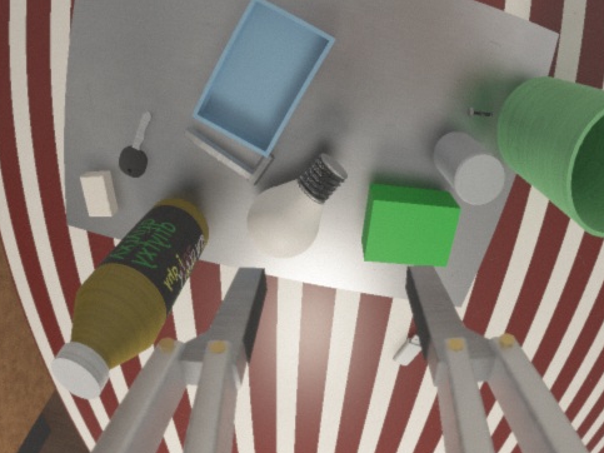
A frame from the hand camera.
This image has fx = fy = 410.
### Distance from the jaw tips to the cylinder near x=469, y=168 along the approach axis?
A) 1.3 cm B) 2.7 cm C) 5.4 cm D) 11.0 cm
D

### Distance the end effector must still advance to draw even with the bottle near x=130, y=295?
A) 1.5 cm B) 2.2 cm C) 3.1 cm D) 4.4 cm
D

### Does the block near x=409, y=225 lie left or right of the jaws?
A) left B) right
B

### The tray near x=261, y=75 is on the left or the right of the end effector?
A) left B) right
A

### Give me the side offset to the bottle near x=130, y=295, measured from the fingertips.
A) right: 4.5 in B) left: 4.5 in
B

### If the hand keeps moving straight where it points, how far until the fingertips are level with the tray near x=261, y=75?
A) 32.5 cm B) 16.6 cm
B

